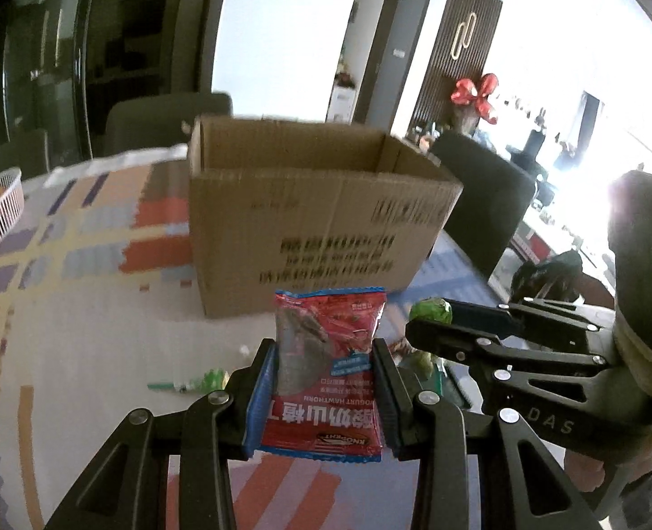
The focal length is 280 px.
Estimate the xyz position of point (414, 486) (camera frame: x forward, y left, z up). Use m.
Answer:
(0.166, -0.074, -0.181)

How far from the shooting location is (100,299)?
0.748ft

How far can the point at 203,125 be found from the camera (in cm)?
24.2

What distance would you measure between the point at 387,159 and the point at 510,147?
3.767m

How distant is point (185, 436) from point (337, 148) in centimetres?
32.3

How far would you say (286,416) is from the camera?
0.098 meters

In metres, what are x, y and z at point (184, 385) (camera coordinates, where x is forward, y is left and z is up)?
(0.189, 0.115, -0.097)

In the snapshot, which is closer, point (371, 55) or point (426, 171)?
point (426, 171)

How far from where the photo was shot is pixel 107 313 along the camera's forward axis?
0.219m

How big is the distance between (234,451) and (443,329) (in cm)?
11.5

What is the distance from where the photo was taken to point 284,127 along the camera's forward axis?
0.906 feet

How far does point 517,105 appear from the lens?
224.1cm

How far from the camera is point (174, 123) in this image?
22.82 inches

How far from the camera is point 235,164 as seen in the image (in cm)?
28.6

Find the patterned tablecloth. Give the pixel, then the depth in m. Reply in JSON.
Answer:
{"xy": [92, 330], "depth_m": 0.200}

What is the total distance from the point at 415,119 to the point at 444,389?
8.630 feet

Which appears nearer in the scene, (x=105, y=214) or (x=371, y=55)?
(x=105, y=214)

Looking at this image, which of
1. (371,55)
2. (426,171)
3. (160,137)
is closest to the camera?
(426,171)
